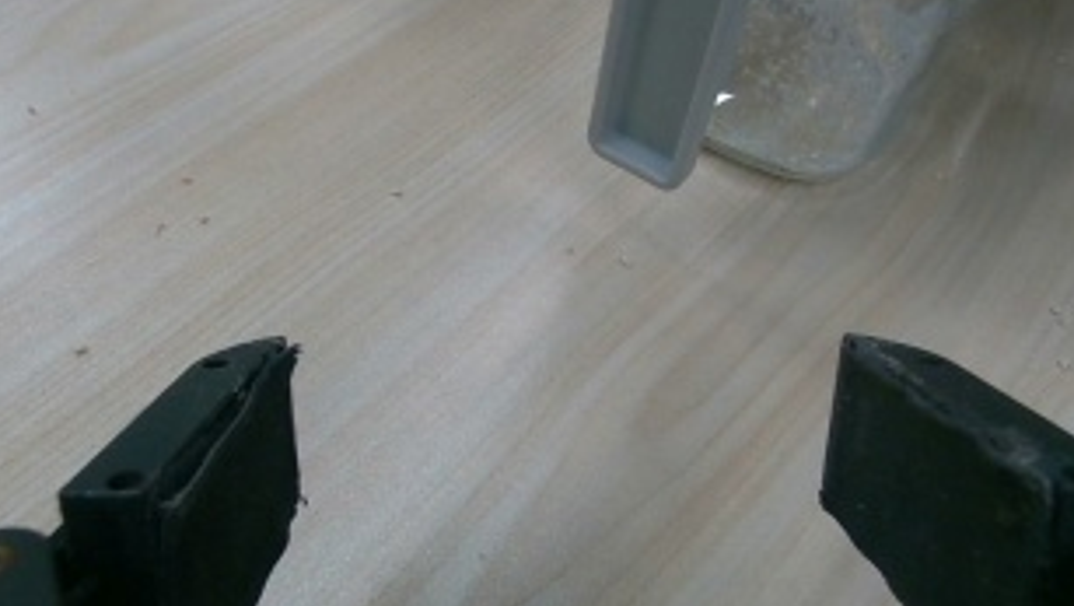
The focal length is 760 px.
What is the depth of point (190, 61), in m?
0.21
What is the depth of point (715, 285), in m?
0.17
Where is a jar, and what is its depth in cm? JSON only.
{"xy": [844, 64], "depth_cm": 17.8}
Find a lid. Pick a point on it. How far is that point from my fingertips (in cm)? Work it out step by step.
Where the fingertips would meet: at (568, 376), depth: about 11.4 cm
Lid: at (673, 47), depth: about 13.1 cm
Forward = object depth - fingertip depth = 13.1 - 11.4 = 1.7 cm
Right of the fingertips: about 2.0 cm
Down from the fingertips: about -5.6 cm
Straight-line distance = sqrt(forward^2 + right^2 + down^2) = sqrt(1.7^2 + 2.0^2 + (-5.6)^2) = 6.2 cm
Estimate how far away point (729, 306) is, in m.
0.17
